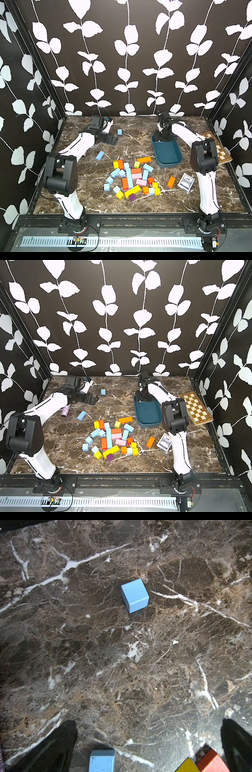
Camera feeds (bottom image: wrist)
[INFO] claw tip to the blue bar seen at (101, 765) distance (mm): 128
